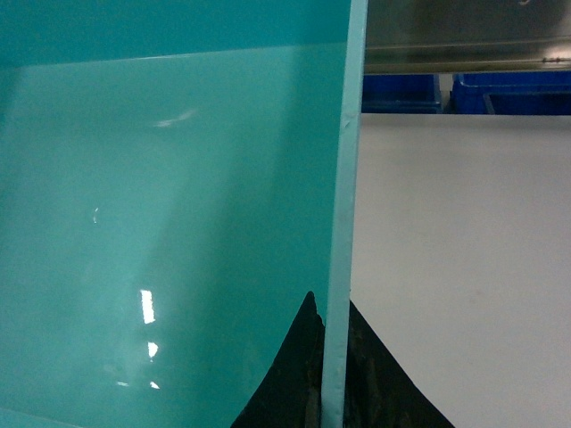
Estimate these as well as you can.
The surface at <284, 72> is how far from the camera?
Answer:
19.6 cm.
At what distance from the camera does the surface at <110, 154> appear?
Answer:
21.3 cm.
camera to the surface at <392, 299> distance pls
Answer:
35.3 cm.
